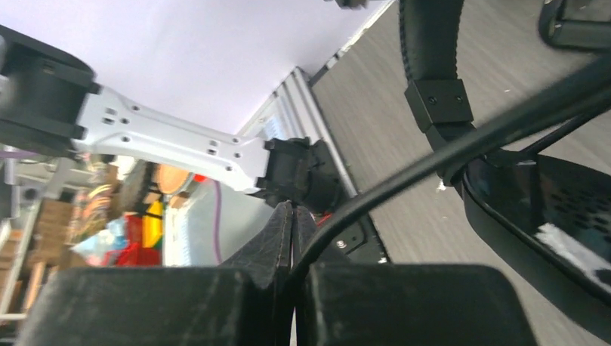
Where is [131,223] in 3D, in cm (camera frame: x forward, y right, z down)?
(292.4, -159.0, 45.8)

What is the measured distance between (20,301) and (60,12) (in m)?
3.352

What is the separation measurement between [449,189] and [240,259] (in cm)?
35.2

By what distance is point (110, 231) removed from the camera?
9.501 feet

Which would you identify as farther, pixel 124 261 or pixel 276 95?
pixel 124 261

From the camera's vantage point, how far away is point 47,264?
3001 mm

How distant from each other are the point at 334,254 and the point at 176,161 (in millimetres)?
307

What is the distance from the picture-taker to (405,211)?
41.5cm

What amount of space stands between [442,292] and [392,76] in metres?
0.504

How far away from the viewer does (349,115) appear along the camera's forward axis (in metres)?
0.537

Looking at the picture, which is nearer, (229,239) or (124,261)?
(229,239)

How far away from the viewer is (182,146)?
35.2 cm

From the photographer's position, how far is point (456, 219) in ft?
1.204

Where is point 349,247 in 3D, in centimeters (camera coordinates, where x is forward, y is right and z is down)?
(44.9, 6.0, 10.2)

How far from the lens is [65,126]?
0.298 m

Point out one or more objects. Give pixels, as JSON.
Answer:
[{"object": "black ear cup", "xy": [541, 208]}, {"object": "thin black cable", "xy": [450, 151]}]

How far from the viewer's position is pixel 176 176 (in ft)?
2.809

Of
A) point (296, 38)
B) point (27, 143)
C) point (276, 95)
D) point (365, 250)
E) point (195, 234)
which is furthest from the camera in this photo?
point (195, 234)
